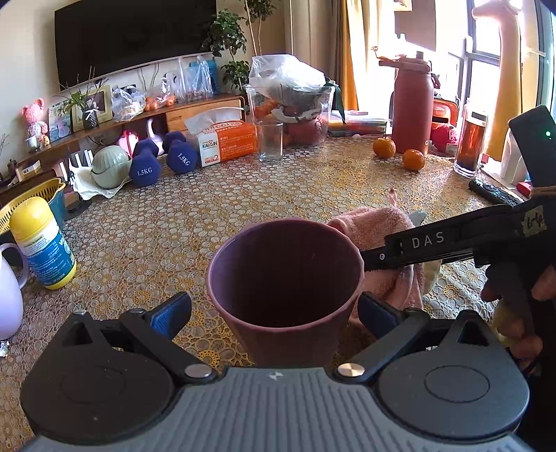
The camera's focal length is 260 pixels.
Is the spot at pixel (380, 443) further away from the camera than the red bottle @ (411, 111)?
No.

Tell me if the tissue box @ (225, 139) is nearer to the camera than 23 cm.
No.

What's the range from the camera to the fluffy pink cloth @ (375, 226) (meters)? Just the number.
0.201

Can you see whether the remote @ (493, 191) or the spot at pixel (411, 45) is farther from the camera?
spot at pixel (411, 45)

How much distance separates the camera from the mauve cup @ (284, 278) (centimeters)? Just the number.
15.9

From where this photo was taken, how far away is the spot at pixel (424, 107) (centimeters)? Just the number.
48.5

